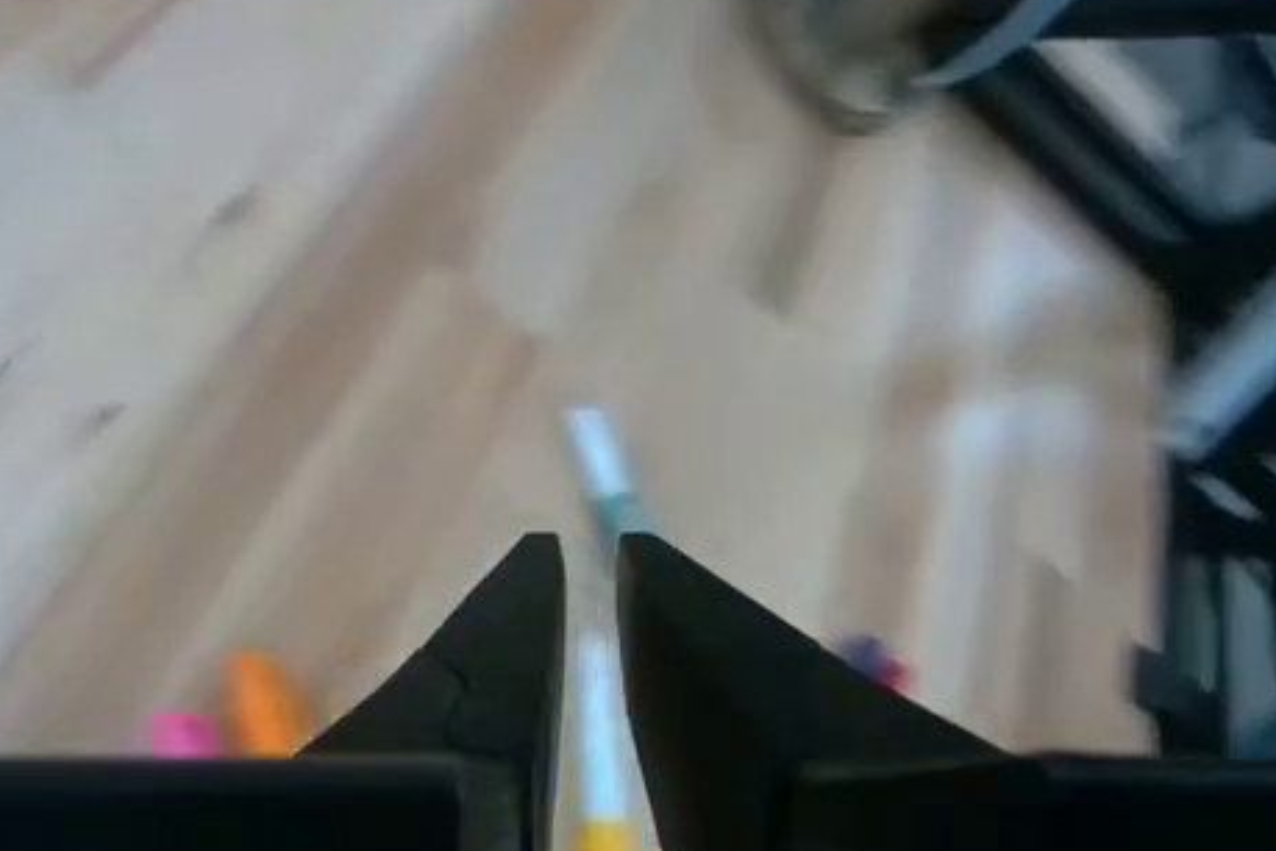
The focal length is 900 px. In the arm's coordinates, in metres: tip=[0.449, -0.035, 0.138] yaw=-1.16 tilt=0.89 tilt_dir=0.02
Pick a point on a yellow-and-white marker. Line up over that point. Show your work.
Yellow-and-white marker: pixel (596, 482)
Going straight down, the gripper lands at: (310, 726)
Gap right in the picture ≈ 0.082 m
Gap up in the picture ≈ 0.078 m
Picture right, in the arm's axes = (cos(yaw), sin(yaw)) = (cos(-1.16), sin(-1.16)) = (0.399, -0.917)
Picture up, in the arm's axes = (-sin(yaw), cos(yaw)) = (0.917, 0.399)
Move = gap right · picture right + gap up · picture up = 0.082 · (0.399, -0.917) + 0.078 · (0.917, 0.399) = (0.104, -0.044) m
New position = tip + move = (0.449, -0.035) + (0.104, -0.044) = (0.553, -0.079) m
Distance to move = √(0.104² + (-0.044)²) = 0.113 m
Lined up already (within 0.02 m)? 0.113 ≥ 0.02, so no
